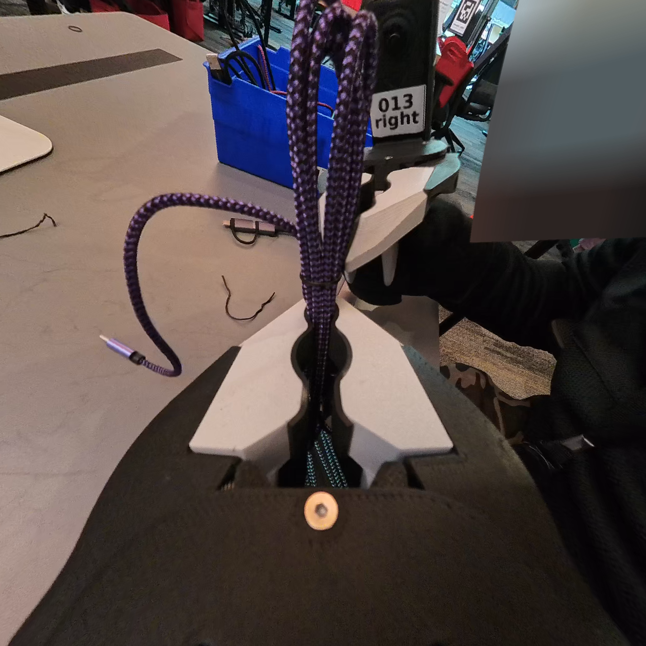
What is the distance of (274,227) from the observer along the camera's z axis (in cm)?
32.1

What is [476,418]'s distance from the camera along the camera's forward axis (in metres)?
0.070

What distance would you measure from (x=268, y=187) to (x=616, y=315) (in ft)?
1.324

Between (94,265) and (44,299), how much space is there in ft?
0.146

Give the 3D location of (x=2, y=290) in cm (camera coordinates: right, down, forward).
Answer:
(-23.7, -2.4, 20.0)

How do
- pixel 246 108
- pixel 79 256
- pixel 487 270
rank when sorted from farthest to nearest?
1. pixel 246 108
2. pixel 487 270
3. pixel 79 256

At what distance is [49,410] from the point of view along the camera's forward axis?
0.170 metres

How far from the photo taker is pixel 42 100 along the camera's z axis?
336 millimetres

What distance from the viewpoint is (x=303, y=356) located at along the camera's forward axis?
10.3 centimetres

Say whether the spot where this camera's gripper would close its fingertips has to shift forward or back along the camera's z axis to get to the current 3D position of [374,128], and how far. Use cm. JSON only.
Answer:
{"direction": "forward", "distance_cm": 6.0}

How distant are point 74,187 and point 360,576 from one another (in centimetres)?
38.9

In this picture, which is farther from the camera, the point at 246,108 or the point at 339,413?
the point at 246,108

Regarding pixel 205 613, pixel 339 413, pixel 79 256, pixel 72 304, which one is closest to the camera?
pixel 205 613

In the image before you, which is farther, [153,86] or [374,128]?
[153,86]

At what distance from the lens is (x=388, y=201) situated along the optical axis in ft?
0.445

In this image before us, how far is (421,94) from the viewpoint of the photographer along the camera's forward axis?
186 mm

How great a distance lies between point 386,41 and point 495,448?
0.745 ft

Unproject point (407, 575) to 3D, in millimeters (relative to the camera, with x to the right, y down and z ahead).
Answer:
(13, 39, 42)

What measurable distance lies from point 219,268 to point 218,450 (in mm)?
241

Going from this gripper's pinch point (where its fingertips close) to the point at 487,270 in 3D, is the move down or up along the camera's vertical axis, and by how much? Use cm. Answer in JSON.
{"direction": "up", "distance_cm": 4.1}

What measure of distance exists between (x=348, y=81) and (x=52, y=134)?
0.423m

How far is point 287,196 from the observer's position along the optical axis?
381mm

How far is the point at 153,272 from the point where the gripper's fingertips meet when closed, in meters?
0.185

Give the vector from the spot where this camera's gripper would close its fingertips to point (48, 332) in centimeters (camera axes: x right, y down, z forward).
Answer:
(-19.7, 2.3, 4.2)

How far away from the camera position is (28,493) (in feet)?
0.483

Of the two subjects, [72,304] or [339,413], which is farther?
[72,304]

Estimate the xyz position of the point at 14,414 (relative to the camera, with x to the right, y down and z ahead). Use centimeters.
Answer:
(-18.6, 5.5, 16.4)
